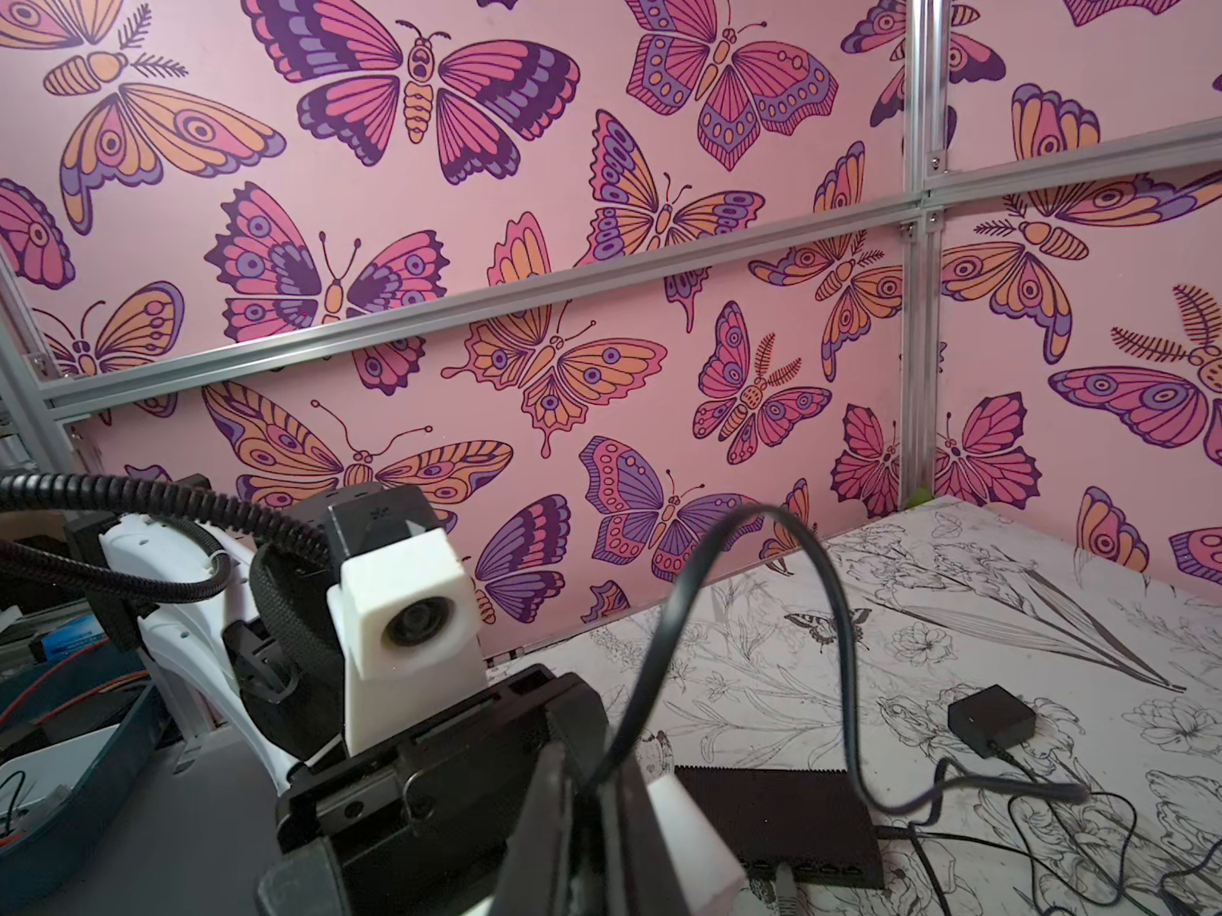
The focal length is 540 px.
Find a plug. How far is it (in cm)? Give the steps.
Position in the image: (989, 718)
Edge pixels: (956, 736), (1026, 705)
Apparent span = sqrt((1026 - 956)^2 + (736 - 705)^2) = 77 px
Real span: about 5.8 cm
Depth = focal length * real span / apparent span = 540 * 5.8 / 77 = 40.7 cm
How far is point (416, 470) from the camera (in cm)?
64.3
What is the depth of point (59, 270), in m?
0.51
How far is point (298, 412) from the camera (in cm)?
59.3
